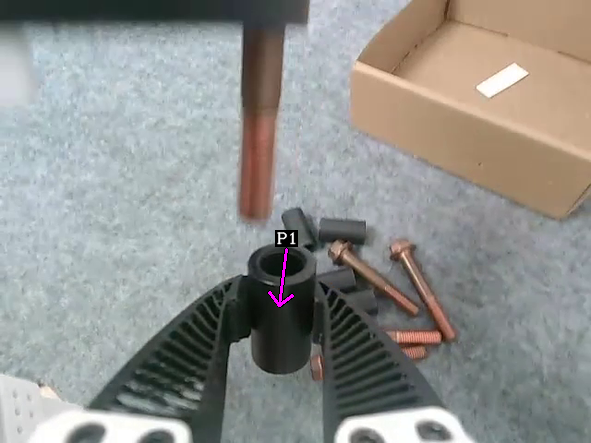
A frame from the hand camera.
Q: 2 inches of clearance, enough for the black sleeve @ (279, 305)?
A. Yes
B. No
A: A
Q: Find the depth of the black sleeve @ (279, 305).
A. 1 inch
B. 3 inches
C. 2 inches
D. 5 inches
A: D
